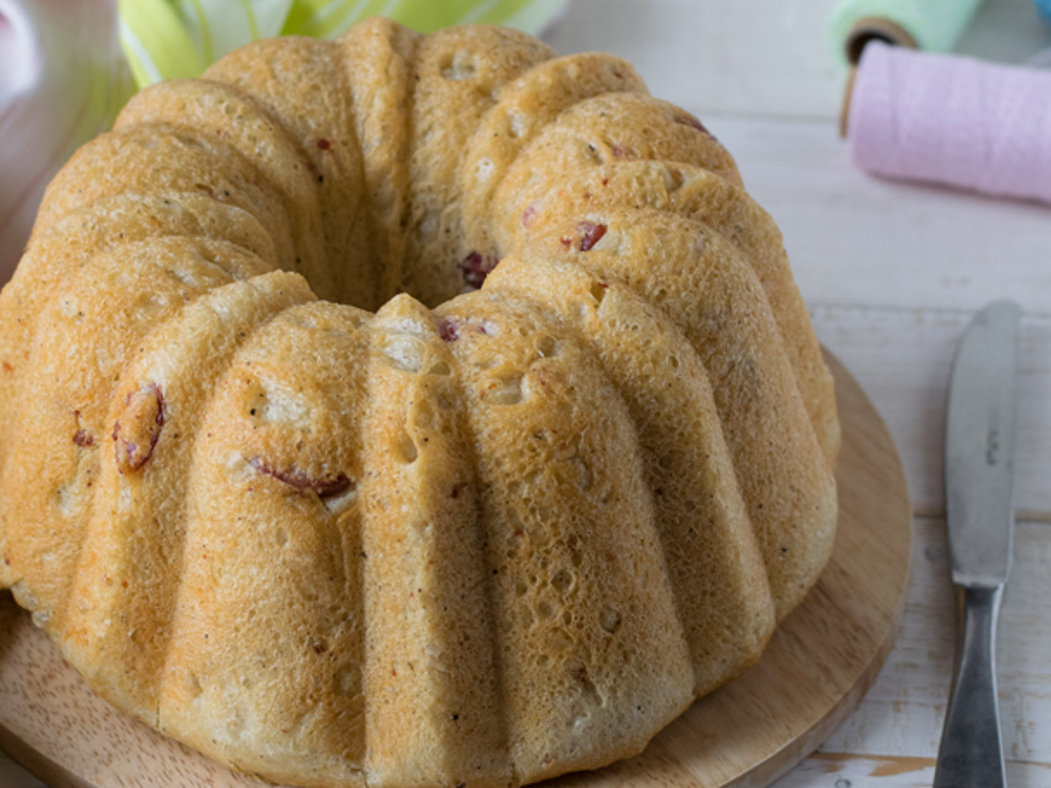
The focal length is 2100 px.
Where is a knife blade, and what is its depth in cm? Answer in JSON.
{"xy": [982, 447], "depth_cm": 58.9}
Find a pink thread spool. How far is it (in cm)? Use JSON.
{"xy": [996, 127], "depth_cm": 70.0}
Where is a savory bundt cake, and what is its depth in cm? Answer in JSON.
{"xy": [395, 428], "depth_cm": 47.1}
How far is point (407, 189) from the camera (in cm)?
55.4
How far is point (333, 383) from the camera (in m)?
0.476
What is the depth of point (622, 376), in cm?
48.8
